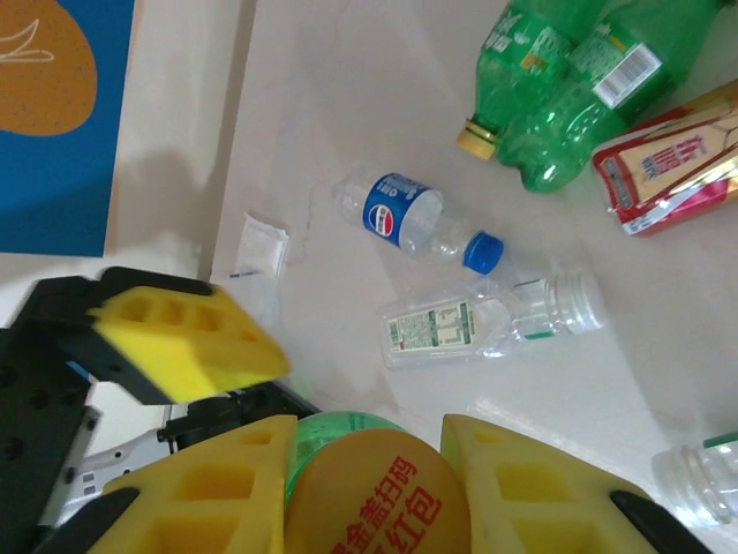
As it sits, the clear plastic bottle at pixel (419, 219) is 6.0 cm tall.
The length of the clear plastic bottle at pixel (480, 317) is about 15.8 cm.
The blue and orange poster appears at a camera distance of 53.8 cm.
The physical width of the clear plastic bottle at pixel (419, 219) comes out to 5.3 cm.
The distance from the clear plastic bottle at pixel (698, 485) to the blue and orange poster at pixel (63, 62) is 71.7 cm.
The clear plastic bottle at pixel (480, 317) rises 6.2 cm from the work surface.
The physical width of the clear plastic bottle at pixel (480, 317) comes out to 5.6 cm.
